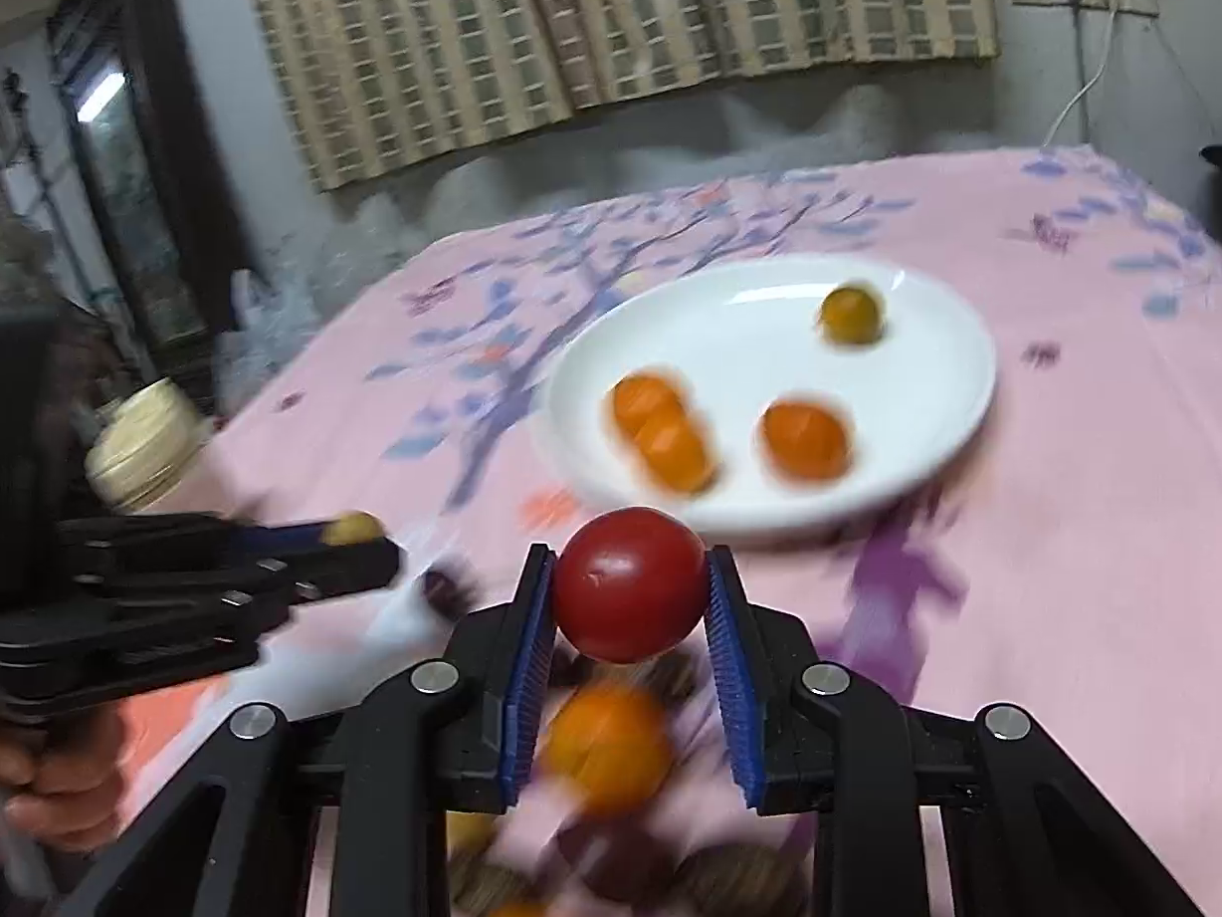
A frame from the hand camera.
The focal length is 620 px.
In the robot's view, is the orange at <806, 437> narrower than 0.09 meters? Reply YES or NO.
YES
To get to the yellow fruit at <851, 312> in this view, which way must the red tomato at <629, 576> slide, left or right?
right
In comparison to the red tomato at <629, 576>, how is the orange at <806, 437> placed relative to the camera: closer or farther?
farther
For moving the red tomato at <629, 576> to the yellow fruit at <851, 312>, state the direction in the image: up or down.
up
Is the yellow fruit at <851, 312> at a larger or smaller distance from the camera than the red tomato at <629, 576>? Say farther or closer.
farther
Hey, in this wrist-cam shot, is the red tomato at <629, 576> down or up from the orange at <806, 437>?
down
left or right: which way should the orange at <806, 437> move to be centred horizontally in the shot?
left
